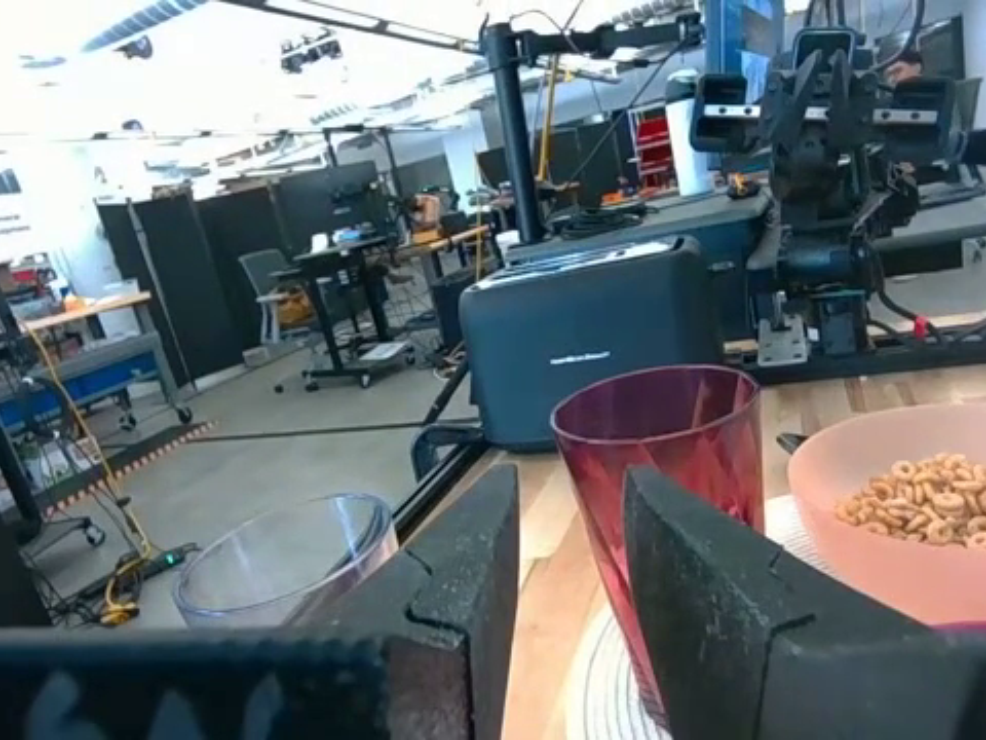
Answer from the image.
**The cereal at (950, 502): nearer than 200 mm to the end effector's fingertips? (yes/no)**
No.

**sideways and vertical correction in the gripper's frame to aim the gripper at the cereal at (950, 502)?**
Right by 244 mm; down by 144 mm.

